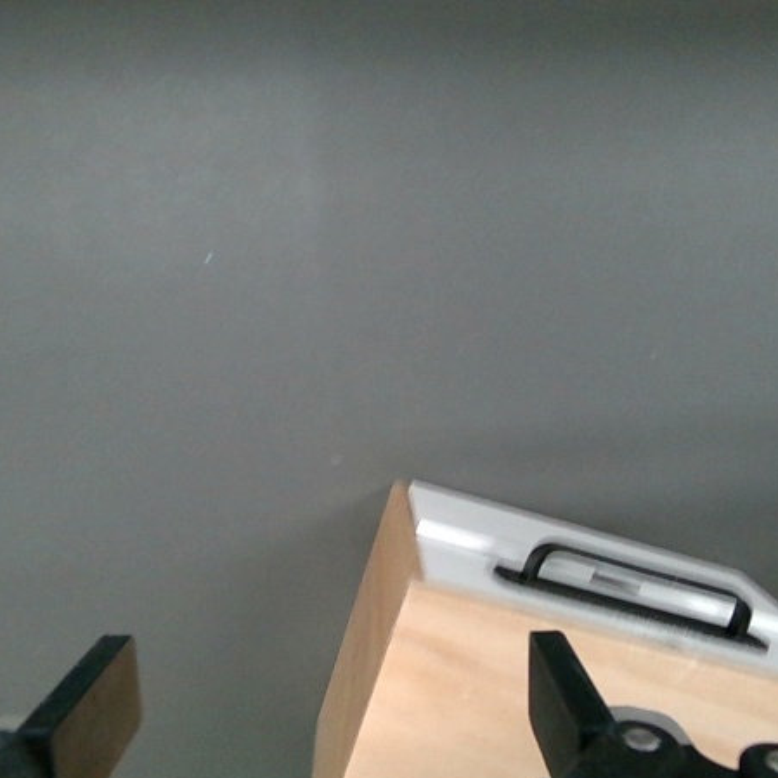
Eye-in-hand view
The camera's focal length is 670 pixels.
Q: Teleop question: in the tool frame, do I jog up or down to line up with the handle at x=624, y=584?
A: down
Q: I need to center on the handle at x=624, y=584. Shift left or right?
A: right
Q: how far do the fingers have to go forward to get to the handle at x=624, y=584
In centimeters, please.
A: 30.5
